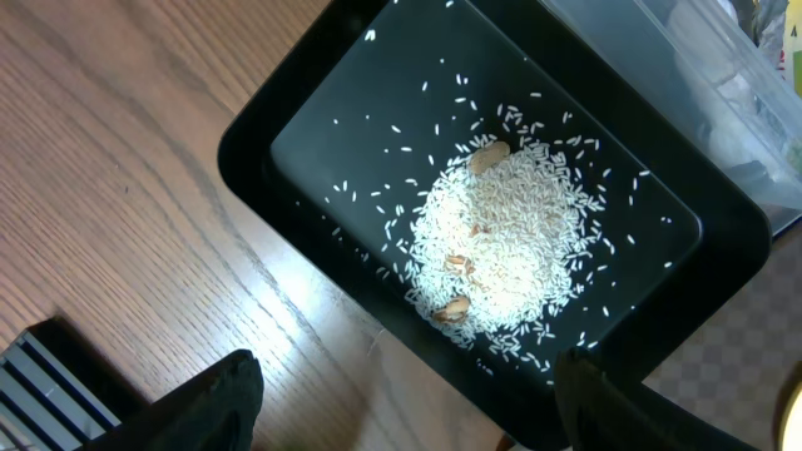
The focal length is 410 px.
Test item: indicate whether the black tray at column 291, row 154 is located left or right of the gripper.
left
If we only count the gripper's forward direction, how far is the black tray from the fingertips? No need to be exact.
approximately 187 mm
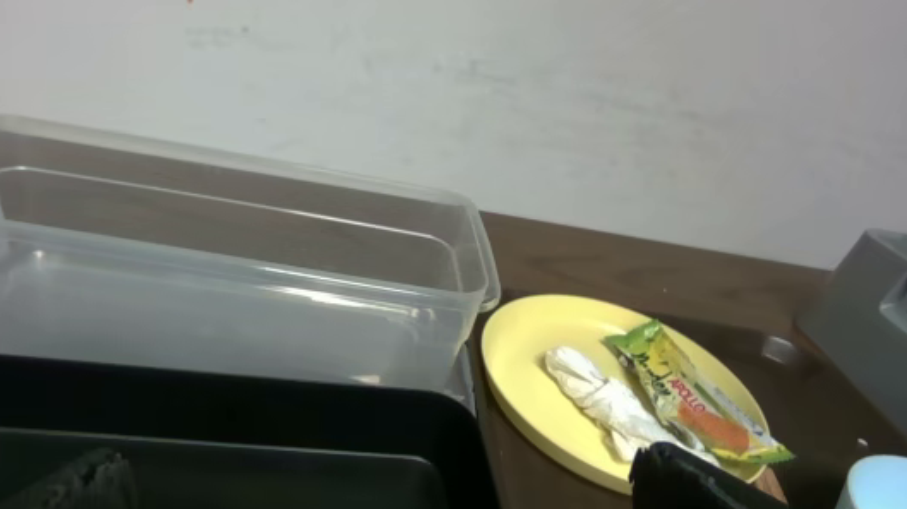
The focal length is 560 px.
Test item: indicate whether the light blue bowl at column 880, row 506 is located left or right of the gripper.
right
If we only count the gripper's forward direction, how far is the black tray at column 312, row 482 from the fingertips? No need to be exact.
approximately 137 mm
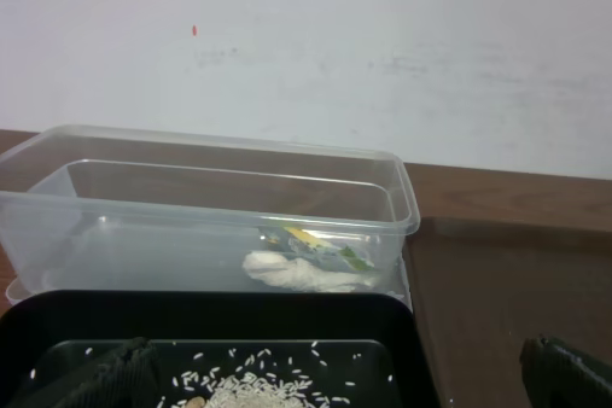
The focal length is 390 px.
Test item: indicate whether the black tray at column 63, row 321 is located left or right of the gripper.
left
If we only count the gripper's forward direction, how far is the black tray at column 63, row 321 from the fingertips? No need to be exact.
approximately 145 mm
